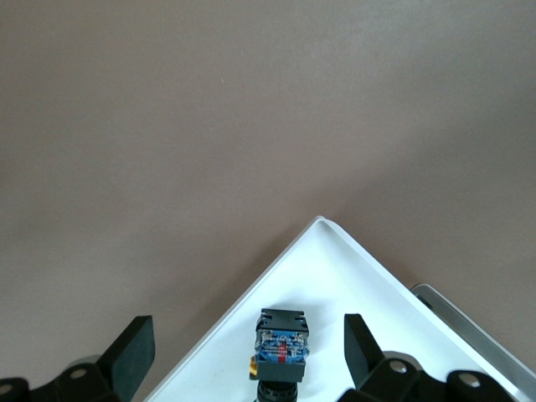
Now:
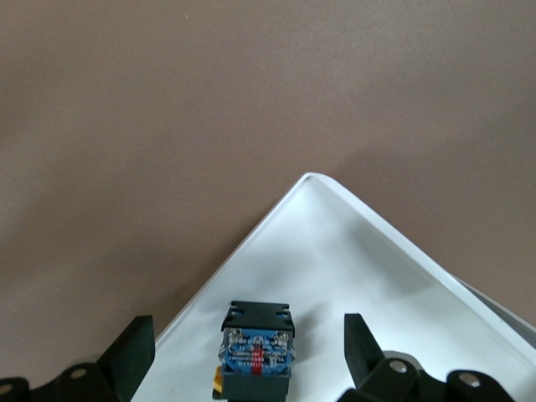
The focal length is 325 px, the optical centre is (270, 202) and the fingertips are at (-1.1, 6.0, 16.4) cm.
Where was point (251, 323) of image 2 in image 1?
[277, 326]
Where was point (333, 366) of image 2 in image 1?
[337, 357]
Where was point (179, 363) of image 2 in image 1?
[221, 353]
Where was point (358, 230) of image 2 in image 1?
[355, 259]
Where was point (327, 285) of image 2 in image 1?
[334, 297]
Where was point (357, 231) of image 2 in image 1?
[354, 259]
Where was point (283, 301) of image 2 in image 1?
[300, 309]
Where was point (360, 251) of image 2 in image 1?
[357, 273]
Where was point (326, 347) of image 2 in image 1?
[331, 342]
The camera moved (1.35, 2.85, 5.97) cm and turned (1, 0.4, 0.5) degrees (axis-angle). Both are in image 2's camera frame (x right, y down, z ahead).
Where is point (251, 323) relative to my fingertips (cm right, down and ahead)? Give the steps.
Same point in image 1: (277, 326)
Lens distortion: small
Without the rotation = (277, 326) rotated by (-1, -0.4, -0.5) degrees = (276, 332)
Disparity in x = 276 - 251 = 25 px
Pixels from centre = 276 - 270 = 6 px
Depth = (focal length · move right - pixels from centre · move ahead) / disparity = (325 · 1.35 - 6 · 5.97) / 25 = (438.75 - 35.82) / 25 = 402.93 / 25 = 16.1 cm
Right of the camera = (x - centre x) · depth / focal length = (251 - 270) · 16.1 / 325 = -0.9 cm
Down from the camera = (y - centre y) · depth / focal length = (323 - 202) · 16.1 / 325 = 6.0 cm
Offset = (right, down, depth) - fingertips = (-0.9, 6.0, 16.1) - (-1.1, 6.0, 16.4) = (0.2, 0.0, -0.3) cm
Is that point where the fingertips would close? yes
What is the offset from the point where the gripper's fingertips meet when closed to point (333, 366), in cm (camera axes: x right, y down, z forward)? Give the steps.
Same point in image 1: (337, 357)
Lens distortion: small
Without the rotation = (337, 357) rotated by (-1, -0.4, -0.5) degrees = (337, 363)
Disparity in x = 337 - 333 = 4 px, too small to triangulate
Estimated depth ≈ 19.5 cm
Right of the camera = (x - centre x) · depth / focal length = (333 - 270) · 19.5 / 325 = 3.8 cm
Down from the camera = (y - centre y) · depth / focal length = (366 - 202) · 19.5 / 325 = 9.8 cm
Offset = (right, down, depth) - fingertips = (3.8, 9.8, 19.5) - (-1.1, 6.0, 16.4) = (4.9, 3.8, 3.1) cm
Is that point where the fingertips would close? no
